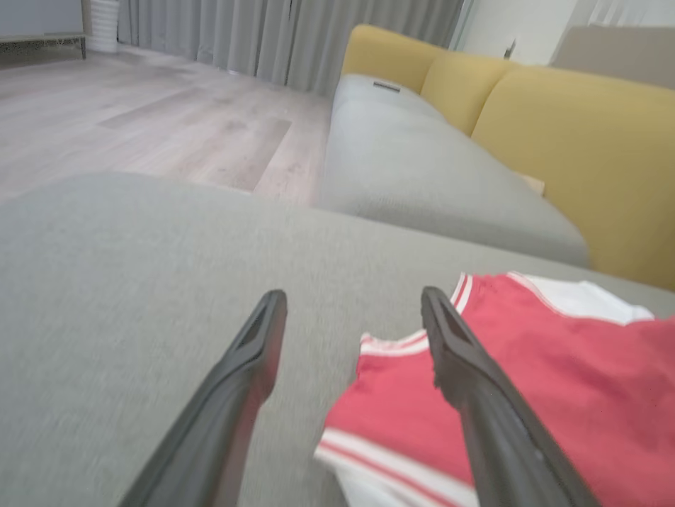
[INFO] point [88, 44] observed depth: 2.623 m
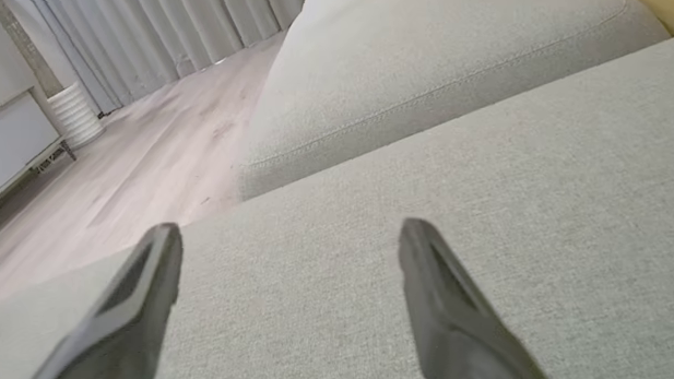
[INFO] point [193, 60] observed depth: 3.984 m
